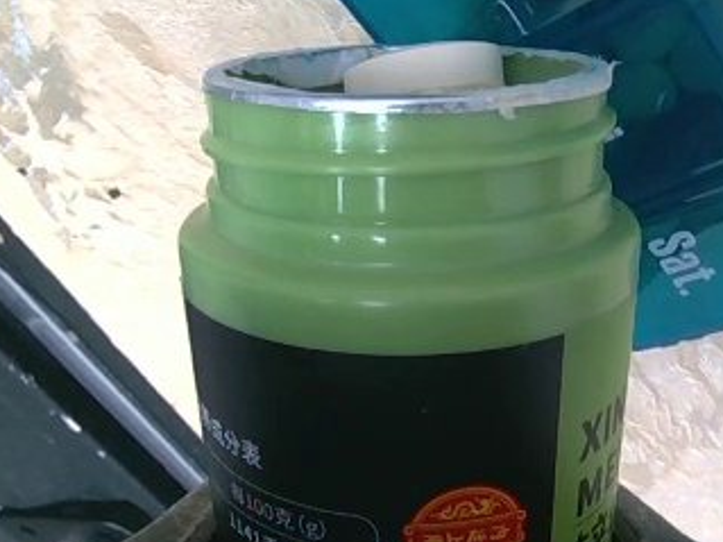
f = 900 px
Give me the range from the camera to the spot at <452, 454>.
The camera sees the spot at <452, 454> at a depth of 8.1 centimeters.
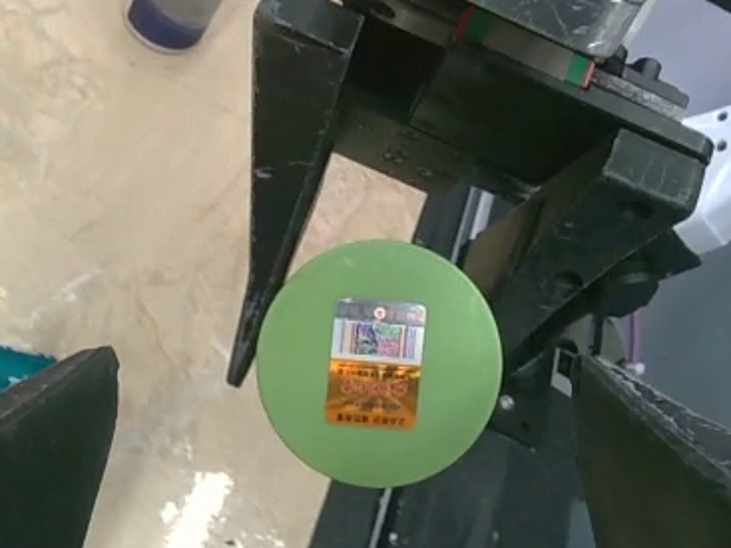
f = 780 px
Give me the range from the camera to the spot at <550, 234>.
The camera sees the spot at <550, 234> at a depth of 17.8 centimeters.
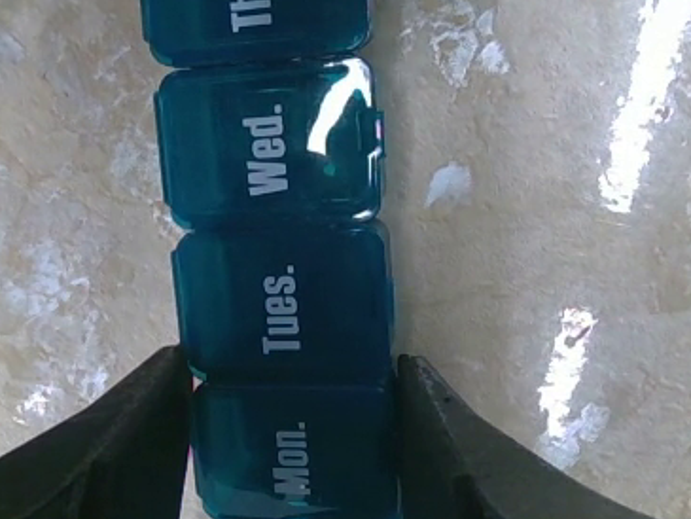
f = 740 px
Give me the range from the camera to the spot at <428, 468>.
The camera sees the spot at <428, 468> at a depth of 10.3 centimeters.
